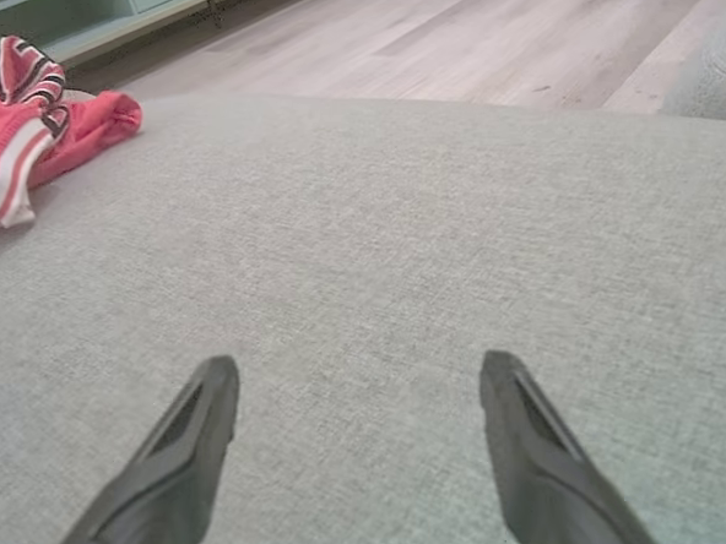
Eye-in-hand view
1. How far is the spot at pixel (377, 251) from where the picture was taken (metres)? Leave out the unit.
0.225
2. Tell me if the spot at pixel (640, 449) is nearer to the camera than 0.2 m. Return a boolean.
True
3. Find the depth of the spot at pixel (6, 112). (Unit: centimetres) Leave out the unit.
33.9
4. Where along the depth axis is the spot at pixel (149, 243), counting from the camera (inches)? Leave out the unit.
10.6
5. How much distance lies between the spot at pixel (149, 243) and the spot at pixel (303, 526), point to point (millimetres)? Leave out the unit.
172
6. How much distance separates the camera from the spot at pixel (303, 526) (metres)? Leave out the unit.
0.138
